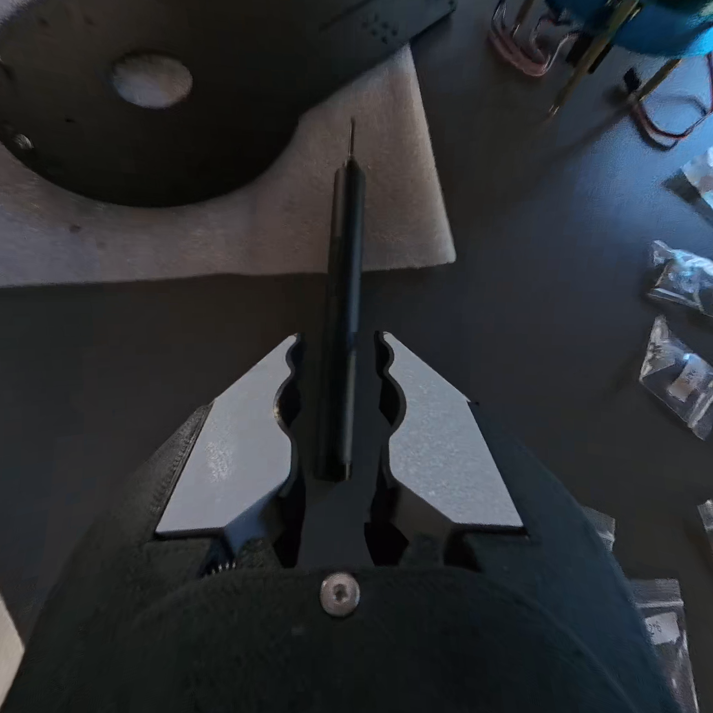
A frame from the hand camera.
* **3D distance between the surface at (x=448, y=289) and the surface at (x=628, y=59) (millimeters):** 244
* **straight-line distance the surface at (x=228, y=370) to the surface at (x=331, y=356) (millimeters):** 49
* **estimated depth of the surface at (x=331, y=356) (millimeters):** 148
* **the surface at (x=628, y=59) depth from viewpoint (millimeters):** 254
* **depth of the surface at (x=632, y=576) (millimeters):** 156
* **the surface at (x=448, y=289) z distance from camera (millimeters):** 182
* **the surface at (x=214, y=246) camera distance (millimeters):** 165
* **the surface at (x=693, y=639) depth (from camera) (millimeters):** 153
